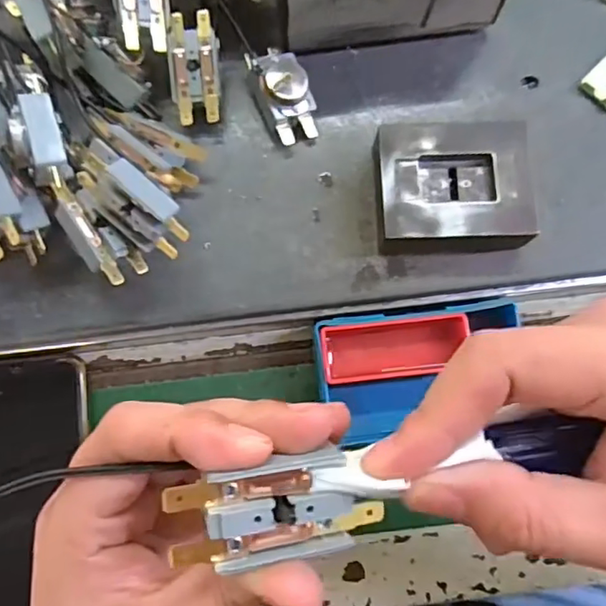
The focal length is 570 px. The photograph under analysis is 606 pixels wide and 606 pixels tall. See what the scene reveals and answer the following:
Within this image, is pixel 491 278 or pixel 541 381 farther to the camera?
pixel 491 278

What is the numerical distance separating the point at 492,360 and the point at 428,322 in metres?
0.184

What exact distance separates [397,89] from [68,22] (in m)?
0.187

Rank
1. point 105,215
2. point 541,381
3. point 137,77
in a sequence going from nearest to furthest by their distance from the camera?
point 541,381
point 105,215
point 137,77

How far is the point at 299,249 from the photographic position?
327mm

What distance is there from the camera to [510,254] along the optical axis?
329 millimetres

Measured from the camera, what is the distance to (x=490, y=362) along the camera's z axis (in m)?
0.144

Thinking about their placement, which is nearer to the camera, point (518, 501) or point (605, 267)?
point (518, 501)

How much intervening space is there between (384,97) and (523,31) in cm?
9.5

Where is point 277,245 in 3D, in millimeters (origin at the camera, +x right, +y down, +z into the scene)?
(-15, -33, 326)

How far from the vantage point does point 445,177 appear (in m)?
0.320

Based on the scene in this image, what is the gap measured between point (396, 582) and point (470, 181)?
22.6cm

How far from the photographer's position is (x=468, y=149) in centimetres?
31.6

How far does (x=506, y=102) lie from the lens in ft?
1.135

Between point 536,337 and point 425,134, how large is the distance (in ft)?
0.660

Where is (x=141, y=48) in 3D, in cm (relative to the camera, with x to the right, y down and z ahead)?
(-8.9, -14.1, 31.3)

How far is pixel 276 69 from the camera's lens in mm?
317

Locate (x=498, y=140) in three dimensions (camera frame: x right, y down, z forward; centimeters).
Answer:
(10.5, -8.7, 31.5)

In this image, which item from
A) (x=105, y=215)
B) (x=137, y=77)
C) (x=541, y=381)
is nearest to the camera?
(x=541, y=381)

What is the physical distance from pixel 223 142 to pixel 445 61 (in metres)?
0.144

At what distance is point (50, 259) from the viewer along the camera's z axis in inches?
12.36

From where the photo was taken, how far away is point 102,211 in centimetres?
28.2

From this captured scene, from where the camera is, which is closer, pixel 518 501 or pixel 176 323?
pixel 518 501
